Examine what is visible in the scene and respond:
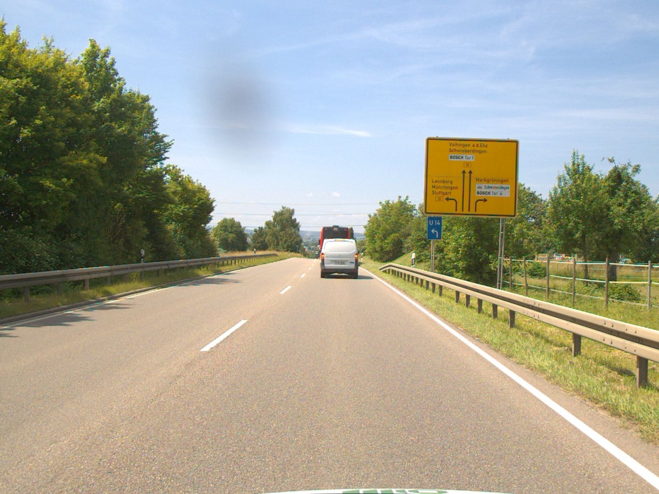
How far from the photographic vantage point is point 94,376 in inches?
315

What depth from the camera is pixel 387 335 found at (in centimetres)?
1154

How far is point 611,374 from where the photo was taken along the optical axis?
7307 millimetres

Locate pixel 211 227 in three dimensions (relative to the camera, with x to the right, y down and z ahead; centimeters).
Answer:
(-958, -154, 5462)

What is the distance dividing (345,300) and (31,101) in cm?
1358

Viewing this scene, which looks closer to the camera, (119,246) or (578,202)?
(578,202)

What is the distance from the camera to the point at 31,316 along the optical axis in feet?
45.5

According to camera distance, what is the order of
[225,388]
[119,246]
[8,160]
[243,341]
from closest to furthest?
[225,388] < [243,341] < [8,160] < [119,246]

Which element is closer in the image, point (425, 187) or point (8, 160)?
point (8, 160)

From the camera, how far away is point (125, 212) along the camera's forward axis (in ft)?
117

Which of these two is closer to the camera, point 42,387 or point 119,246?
point 42,387

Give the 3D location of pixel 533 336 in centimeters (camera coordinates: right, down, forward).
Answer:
(341, 142, 1100)

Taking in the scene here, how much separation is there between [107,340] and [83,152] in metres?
15.5

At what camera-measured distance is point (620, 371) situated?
7864 mm

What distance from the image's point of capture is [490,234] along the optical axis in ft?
115

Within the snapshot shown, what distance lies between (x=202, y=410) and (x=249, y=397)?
645 mm

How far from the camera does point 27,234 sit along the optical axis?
857 inches

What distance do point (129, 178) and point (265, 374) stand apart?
24570mm

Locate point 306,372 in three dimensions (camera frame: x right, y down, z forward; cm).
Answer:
(-28, 147, 817)

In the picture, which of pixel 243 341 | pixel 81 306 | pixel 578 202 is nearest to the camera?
pixel 243 341

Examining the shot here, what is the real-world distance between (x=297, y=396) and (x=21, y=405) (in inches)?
105

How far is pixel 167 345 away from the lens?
33.9 feet

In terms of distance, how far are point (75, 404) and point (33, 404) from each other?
416mm
